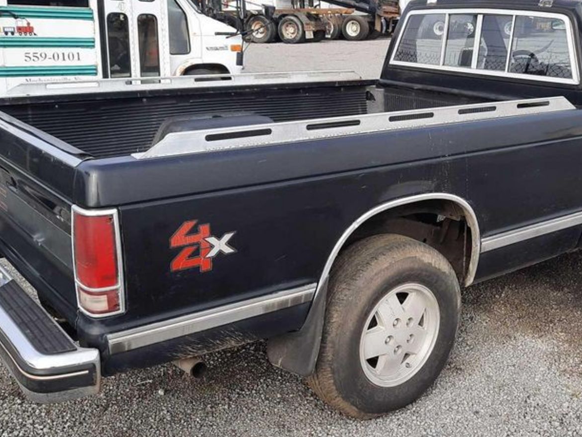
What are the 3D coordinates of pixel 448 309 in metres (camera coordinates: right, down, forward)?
(0.76, 0.44, 3.35)

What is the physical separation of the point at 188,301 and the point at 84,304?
1.14 feet

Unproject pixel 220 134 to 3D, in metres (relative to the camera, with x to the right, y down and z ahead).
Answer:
(-0.26, -0.31, 2.59)

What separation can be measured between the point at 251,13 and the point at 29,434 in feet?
89.5

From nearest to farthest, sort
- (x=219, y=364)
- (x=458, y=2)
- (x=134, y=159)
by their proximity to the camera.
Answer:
(x=134, y=159), (x=219, y=364), (x=458, y=2)

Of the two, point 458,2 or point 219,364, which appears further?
point 458,2

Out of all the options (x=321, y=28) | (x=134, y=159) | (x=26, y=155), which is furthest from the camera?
(x=321, y=28)

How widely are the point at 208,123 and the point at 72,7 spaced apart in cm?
625

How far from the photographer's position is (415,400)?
3.36m

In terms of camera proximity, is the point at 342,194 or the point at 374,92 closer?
the point at 342,194

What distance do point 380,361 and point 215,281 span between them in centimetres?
101

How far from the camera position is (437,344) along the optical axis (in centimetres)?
335

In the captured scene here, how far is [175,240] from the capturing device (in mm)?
2472

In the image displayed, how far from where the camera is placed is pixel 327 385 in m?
3.04

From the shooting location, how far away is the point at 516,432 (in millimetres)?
3129

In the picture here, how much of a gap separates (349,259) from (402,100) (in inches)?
86.9

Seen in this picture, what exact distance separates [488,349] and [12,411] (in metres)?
2.44

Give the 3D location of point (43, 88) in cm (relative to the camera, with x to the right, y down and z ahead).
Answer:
(-141, -75, 417)

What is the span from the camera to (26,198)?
303 cm

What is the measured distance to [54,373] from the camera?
2402mm

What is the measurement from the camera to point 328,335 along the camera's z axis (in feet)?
9.75

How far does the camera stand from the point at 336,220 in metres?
2.85

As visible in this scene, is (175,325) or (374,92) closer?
(175,325)
